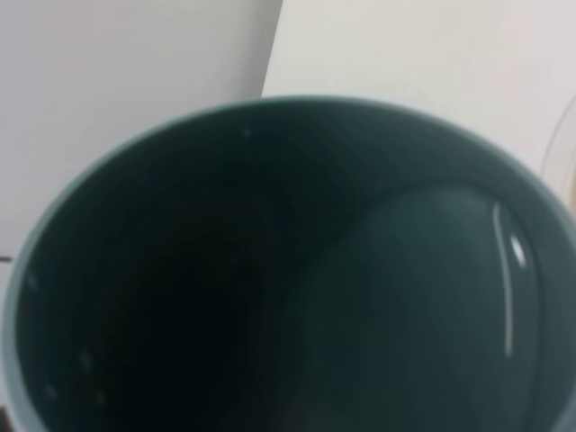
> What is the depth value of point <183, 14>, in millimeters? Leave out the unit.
411
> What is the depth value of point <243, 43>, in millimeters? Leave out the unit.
434
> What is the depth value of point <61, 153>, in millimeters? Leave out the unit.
400
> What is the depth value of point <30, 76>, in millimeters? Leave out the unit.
374
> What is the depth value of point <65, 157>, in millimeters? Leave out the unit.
403
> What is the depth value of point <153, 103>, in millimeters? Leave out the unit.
419
